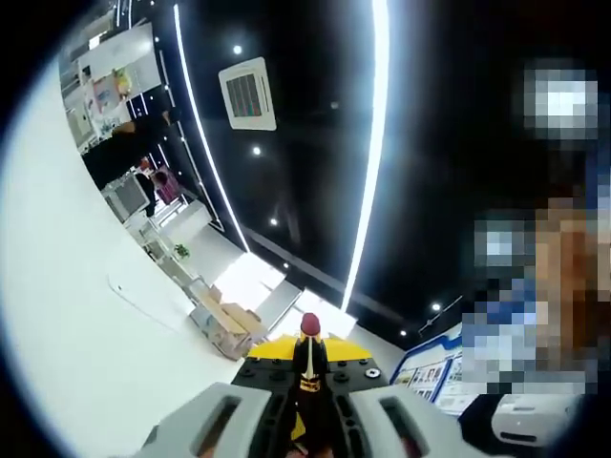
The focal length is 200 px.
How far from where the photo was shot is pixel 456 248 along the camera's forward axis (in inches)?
81.27

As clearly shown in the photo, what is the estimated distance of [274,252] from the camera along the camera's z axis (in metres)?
4.982

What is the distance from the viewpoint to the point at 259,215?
13.892ft

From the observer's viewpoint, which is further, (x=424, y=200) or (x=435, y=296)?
(x=435, y=296)

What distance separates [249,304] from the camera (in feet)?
16.416

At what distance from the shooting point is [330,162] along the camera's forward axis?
7.882 feet

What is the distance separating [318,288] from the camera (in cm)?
503.1

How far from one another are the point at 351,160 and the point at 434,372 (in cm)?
323.1

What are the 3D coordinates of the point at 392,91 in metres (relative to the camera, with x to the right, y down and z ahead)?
(0.803, -1.438, 1.384)

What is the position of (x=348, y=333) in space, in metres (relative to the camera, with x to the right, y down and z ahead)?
(1.001, 2.255, 4.550)

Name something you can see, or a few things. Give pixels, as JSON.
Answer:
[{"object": "lipstick", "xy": [306, 368]}]

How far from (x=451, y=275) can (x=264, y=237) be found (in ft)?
12.930

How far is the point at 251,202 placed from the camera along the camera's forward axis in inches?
160.15

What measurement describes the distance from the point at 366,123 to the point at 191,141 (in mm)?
4122

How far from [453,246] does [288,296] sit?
4.221 metres

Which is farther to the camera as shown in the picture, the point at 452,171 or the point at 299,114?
the point at 299,114

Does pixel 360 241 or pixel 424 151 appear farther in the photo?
pixel 360 241

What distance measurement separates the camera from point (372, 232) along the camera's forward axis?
2.802 m
